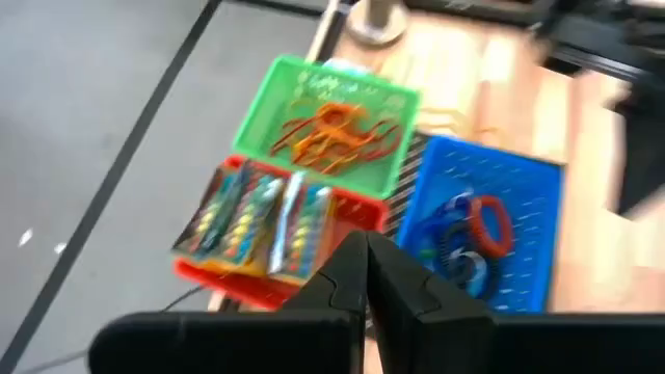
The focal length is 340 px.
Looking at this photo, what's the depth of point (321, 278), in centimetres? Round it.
7 centimetres
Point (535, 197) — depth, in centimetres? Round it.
30 centimetres
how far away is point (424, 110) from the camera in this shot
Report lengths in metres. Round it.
0.53 metres
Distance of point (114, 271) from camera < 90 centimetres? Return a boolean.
false
